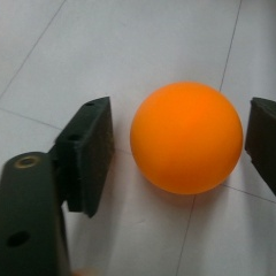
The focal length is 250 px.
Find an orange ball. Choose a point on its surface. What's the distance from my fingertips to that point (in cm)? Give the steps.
Where the fingertips would meet: pixel (175, 127), depth ≈ 10.8 cm
Orange ball: pixel (185, 137), depth ≈ 7.5 cm
Ahead = object depth − fingertip depth = 7.5 − 10.8 = -3.3 cm
Right of the fingertips ≈ 0.2 cm
Down from the fingertips ≈ 0.4 cm
Straight-line distance = √(ahead² + right² + down²) = √((-3.3)² + 0.2² + 0.4²) = 3.3 cm
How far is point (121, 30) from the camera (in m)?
0.132
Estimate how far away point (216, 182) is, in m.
0.085
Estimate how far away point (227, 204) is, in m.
0.107
